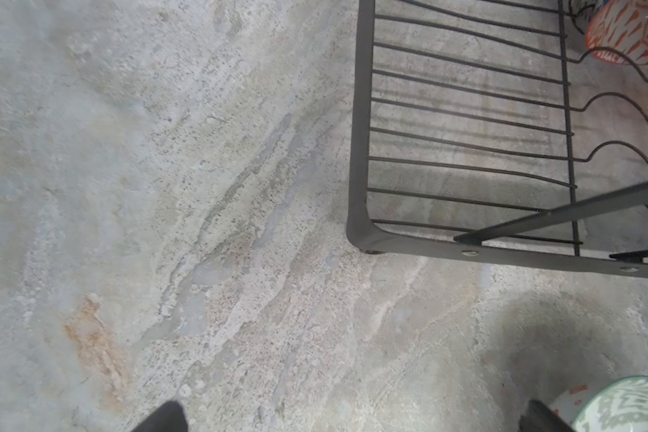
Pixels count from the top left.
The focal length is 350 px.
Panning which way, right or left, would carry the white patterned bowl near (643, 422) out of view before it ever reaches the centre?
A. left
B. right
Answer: A. left
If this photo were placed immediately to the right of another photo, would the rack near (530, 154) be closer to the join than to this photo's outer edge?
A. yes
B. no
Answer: B. no
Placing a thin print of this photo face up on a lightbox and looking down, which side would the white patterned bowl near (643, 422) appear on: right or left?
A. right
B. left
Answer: A. right
